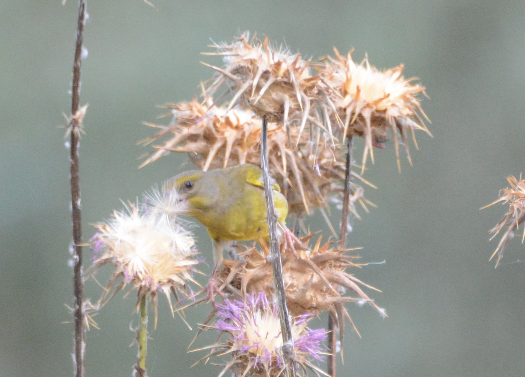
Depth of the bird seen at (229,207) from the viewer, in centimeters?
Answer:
Its depth is about 46.6 cm.
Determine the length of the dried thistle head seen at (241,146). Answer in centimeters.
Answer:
Estimated 11.3 cm.
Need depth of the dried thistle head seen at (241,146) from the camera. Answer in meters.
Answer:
It's roughly 0.439 m from the lens.
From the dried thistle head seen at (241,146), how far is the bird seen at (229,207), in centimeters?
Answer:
That's roughly 4.2 cm.
